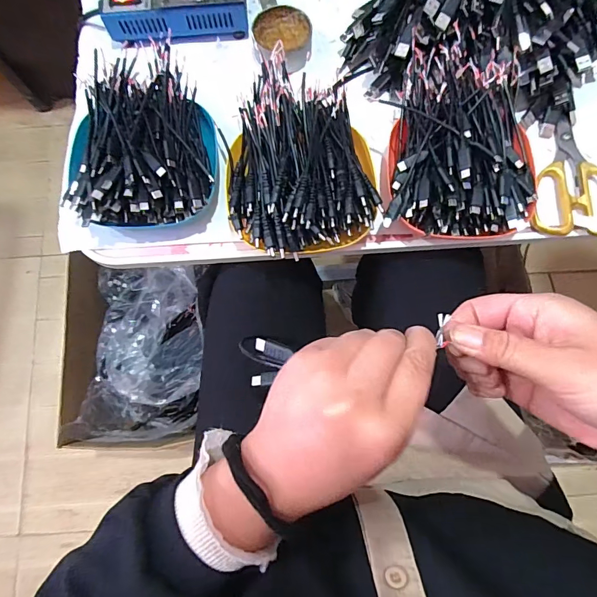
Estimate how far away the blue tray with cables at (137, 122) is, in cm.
38.2
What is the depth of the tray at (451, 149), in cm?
38.6
